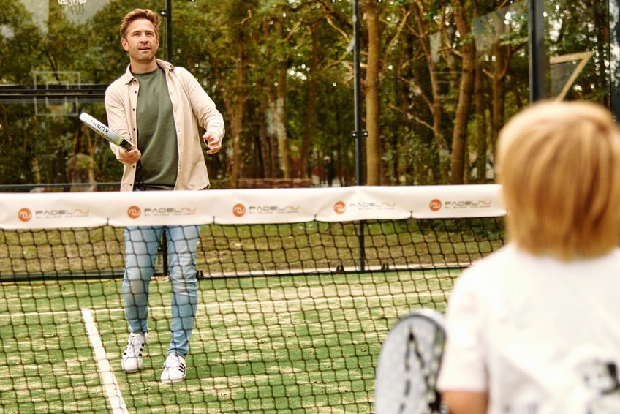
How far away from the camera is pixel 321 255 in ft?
50.0

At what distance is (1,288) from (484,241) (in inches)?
251

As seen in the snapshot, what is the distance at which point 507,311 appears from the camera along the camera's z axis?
1.79 metres

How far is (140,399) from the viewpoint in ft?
20.6

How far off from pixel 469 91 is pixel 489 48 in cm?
126

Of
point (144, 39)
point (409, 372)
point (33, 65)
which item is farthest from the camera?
point (33, 65)

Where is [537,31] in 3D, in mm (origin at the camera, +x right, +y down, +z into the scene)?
(3041, -2338, 14767)

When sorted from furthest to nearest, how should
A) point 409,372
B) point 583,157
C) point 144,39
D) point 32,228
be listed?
point 144,39 > point 32,228 > point 409,372 > point 583,157

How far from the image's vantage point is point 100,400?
247 inches

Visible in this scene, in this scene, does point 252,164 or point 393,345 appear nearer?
point 393,345

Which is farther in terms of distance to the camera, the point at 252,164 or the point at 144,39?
the point at 252,164

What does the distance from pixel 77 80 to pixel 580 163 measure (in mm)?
13940

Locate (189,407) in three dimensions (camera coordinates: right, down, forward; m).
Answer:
(-0.64, 1.08, 6.01)

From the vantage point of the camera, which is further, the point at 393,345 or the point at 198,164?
the point at 198,164

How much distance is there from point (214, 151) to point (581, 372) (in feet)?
15.2

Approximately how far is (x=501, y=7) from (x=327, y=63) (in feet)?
8.65

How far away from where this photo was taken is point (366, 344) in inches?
315

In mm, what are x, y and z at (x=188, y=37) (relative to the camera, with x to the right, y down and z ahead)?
(-1637, -2282, 15114)

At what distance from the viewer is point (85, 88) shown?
594 inches

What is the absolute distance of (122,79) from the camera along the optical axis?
697cm

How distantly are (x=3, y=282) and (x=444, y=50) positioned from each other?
725 centimetres

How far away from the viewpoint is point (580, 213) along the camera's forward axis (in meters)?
1.78

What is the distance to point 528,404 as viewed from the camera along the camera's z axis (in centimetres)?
178
